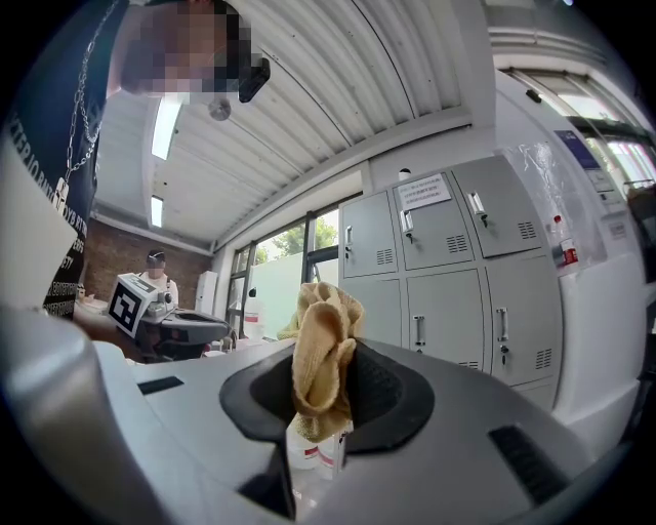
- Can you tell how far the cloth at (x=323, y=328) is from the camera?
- 8.7 cm
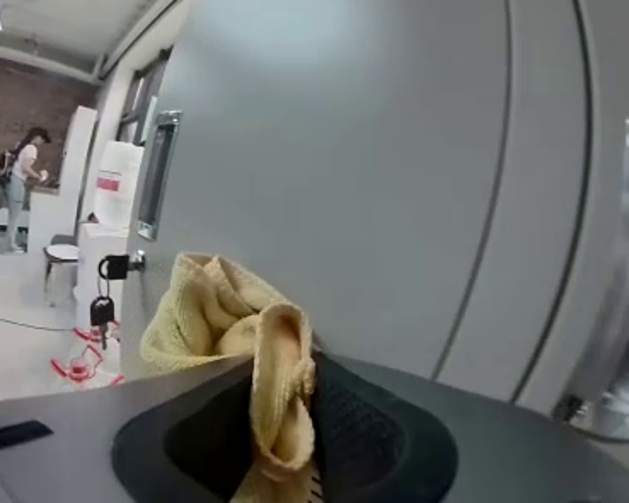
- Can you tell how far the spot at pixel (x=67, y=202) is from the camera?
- 242.2 cm
